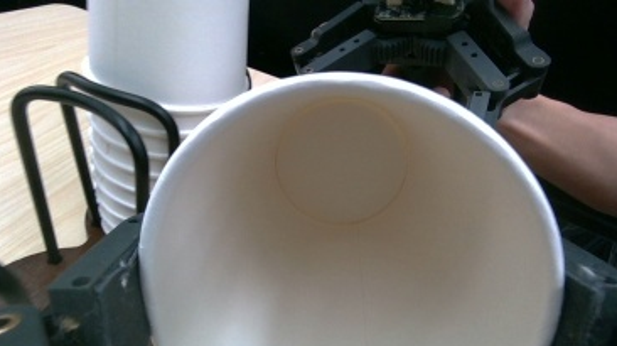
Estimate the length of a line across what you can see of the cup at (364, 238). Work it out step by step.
Real span ≈ 7.7 cm
Edges: (142, 238), (558, 238)
Span in the image = 558 - 142 = 416 px
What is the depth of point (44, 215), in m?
0.204
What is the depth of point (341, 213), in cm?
14.8
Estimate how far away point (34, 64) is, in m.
0.427
